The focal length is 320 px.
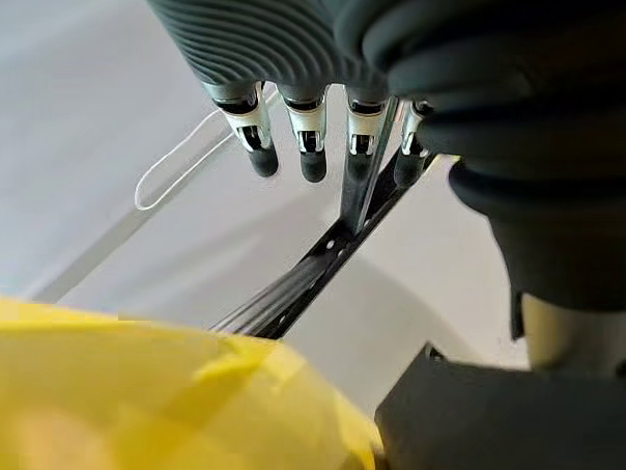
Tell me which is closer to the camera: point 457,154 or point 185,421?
point 457,154

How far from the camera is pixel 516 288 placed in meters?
0.087

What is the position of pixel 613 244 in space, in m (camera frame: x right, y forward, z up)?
(0.058, 0.061, -0.002)

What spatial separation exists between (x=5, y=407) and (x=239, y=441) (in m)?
0.063

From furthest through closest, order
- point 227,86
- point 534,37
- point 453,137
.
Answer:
point 227,86, point 453,137, point 534,37

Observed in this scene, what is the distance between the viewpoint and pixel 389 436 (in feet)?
0.255

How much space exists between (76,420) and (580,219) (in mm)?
129

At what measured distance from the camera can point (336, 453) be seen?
0.387 ft

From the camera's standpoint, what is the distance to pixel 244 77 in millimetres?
96

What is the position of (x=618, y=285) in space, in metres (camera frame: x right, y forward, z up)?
(0.072, 0.073, -0.012)

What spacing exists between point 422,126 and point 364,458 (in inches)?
4.65

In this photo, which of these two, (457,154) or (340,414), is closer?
(457,154)

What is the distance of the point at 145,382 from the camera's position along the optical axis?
0.348 feet

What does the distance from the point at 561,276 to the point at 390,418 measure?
5.3cm

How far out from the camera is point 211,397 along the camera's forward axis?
0.110m

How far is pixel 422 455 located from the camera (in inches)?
2.49

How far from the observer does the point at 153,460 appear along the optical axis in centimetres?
9.0

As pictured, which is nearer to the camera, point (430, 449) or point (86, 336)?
point (430, 449)

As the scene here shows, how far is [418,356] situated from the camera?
0.085m

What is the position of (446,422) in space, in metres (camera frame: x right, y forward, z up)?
(0.027, 0.062, -0.037)

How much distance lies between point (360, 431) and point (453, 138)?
114 mm

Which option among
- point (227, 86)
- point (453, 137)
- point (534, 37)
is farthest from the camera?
point (227, 86)
